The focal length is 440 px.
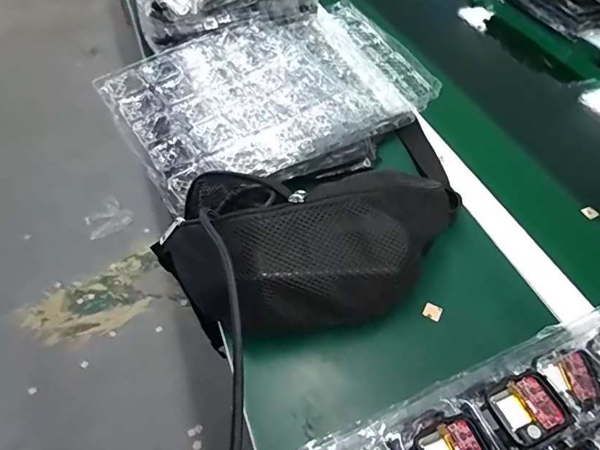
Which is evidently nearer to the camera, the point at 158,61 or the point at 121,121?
the point at 121,121

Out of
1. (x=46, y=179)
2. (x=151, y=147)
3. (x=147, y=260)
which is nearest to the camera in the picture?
(x=151, y=147)

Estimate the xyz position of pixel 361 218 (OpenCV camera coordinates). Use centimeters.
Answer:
(5.3, -0.6, 37.3)

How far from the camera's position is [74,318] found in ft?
3.96

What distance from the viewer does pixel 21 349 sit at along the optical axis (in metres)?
1.14

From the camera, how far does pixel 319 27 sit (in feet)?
2.21

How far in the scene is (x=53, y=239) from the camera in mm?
1404

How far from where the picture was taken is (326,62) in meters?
0.61

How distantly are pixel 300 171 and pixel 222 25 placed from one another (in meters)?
0.29

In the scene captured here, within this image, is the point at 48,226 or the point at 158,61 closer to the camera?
the point at 158,61

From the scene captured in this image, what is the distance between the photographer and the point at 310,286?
361mm

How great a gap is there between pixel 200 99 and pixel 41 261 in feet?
3.52

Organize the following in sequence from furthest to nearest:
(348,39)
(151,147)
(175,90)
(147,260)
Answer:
(147,260)
(348,39)
(175,90)
(151,147)

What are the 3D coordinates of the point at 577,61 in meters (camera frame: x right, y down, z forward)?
(0.496, -0.292, 0.761)

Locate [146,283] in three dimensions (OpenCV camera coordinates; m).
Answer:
(-0.442, 0.170, 1.301)

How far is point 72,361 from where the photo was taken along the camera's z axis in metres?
1.14

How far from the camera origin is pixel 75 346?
116.1cm

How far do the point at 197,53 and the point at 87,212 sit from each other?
39.37 inches

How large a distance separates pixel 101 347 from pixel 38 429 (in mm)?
217

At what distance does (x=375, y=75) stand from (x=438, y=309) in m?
0.34

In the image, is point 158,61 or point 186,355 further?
point 186,355

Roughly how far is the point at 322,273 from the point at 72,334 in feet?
3.45

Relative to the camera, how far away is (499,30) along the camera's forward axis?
94.3 centimetres
